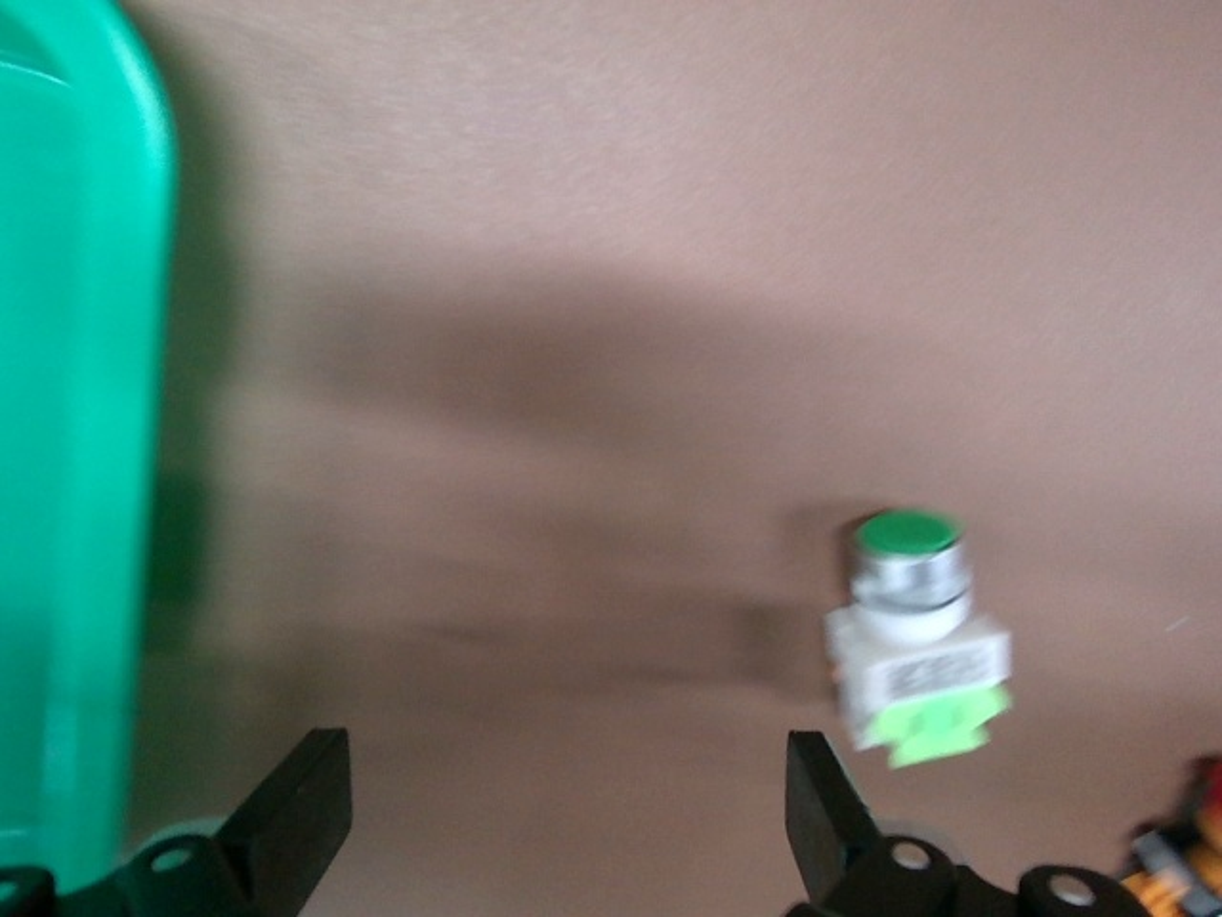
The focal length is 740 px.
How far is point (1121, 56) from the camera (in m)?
0.171
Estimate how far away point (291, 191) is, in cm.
16.3
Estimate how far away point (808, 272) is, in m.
0.180
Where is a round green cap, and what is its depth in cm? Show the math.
Pixel: (909, 533)
Endpoints: (858, 533), (961, 533)
Apparent size = 961 - 858 = 103 px
True size ~ 2.5 cm
Depth = focal length * true size / apparent size = 740 * 2.5 / 103 = 18.0 cm
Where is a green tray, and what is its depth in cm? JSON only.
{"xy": [104, 186], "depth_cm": 13.3}
